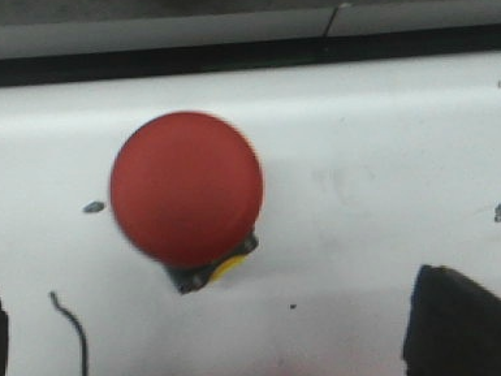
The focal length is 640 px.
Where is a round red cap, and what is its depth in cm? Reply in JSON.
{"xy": [185, 182], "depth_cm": 15.6}
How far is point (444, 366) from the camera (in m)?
0.10
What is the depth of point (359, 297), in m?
0.22
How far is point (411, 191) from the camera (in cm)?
23.2
